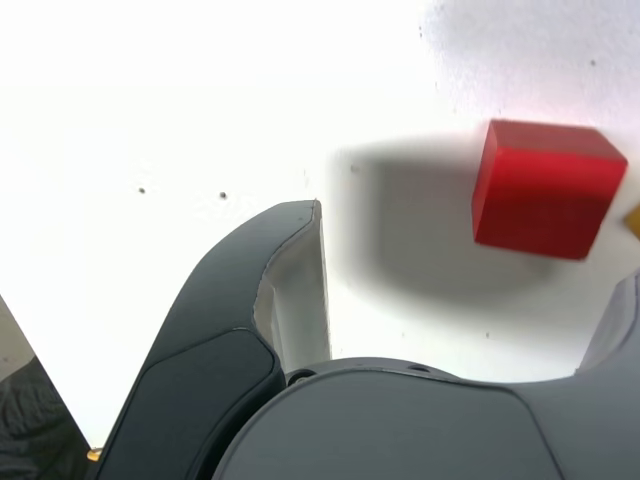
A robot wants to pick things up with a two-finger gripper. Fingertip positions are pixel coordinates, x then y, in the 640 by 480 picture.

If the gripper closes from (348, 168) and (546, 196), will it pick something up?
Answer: No

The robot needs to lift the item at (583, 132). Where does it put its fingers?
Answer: [[473, 229], [597, 104]]

